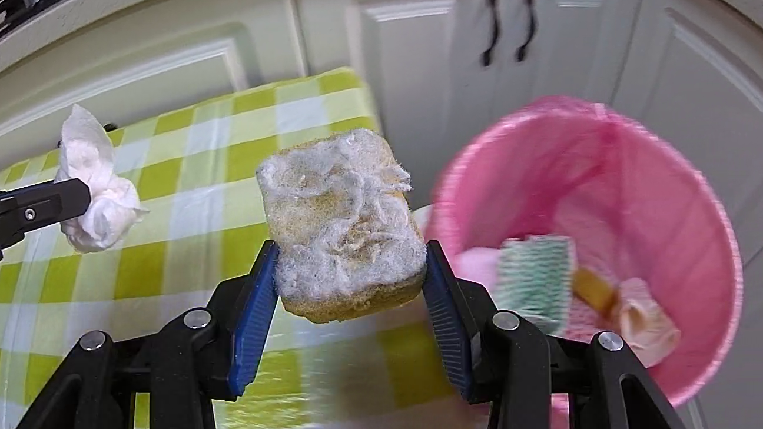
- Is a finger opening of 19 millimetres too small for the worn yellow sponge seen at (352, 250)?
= yes
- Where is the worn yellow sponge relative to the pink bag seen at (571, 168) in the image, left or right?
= left
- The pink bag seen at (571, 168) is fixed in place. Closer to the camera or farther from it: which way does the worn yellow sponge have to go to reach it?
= farther
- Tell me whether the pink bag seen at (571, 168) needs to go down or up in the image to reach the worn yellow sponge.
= down
